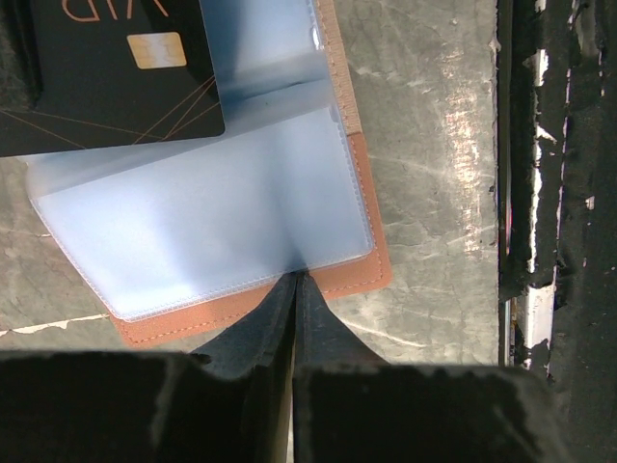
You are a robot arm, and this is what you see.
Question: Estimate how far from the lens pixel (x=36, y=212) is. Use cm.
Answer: 14.4

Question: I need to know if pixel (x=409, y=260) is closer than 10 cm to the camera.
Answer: No

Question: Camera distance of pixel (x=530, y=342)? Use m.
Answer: 0.167

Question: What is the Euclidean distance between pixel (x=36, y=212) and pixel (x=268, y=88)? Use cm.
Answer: 9.2

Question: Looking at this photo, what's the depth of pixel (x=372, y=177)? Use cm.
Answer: 13.7

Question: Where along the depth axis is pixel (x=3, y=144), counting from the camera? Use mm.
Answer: 105

